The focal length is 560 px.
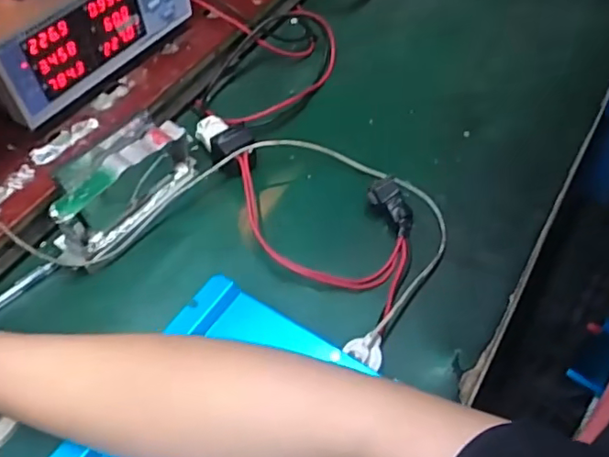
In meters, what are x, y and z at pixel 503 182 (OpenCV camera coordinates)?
(0.205, -0.048, 0.570)

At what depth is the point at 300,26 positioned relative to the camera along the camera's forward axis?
74.2 centimetres

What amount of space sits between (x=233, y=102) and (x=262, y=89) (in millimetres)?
40

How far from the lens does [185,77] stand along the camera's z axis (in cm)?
60.9

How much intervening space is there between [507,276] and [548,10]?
467 mm

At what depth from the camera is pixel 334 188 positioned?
22.34 inches

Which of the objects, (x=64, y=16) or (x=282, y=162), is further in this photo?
(x=282, y=162)

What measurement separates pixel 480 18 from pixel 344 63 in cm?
19.4

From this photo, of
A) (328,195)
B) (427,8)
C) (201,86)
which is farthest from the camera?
(427,8)

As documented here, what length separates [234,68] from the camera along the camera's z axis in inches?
26.80

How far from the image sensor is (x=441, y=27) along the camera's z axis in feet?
2.427

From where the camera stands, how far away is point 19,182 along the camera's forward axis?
1.641 feet

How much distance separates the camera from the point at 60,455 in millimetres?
352

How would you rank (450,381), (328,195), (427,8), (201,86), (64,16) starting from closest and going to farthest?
(450,381)
(64,16)
(328,195)
(201,86)
(427,8)

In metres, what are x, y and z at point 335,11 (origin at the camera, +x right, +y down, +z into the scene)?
(0.043, -0.300, 0.778)

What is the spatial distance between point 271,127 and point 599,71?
17.16 inches

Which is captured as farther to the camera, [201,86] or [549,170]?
[201,86]

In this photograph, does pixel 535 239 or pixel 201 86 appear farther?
pixel 201 86

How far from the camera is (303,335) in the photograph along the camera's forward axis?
0.403 meters

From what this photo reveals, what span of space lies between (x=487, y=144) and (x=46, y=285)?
450mm

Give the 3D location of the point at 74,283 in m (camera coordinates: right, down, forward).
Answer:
(-0.200, 0.048, 0.503)

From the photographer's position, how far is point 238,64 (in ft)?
2.248

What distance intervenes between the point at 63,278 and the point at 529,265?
1.375ft
